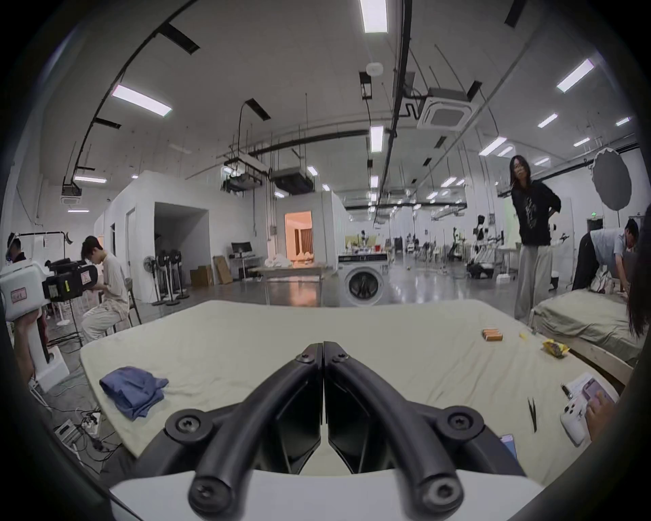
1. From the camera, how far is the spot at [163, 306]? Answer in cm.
305.8 cm
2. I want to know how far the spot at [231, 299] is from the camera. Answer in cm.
368.8 cm
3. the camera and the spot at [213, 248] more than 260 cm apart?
yes
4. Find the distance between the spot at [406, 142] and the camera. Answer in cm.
683.3 cm
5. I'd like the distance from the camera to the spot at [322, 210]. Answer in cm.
725.7 cm
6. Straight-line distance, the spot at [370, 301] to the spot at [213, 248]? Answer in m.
5.154 m
